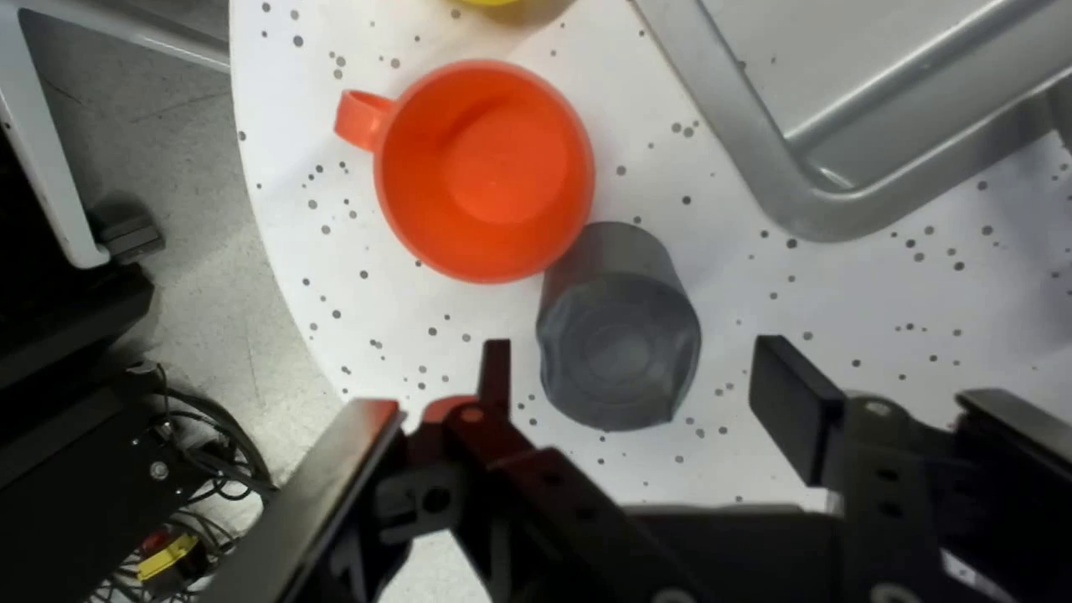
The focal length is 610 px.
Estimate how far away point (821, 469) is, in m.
0.134
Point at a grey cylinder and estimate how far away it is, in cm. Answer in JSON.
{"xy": [621, 343], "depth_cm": 14.9}
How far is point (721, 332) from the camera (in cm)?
20.4
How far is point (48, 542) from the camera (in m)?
0.669
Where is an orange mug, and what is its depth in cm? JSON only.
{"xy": [493, 167], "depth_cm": 18.2}
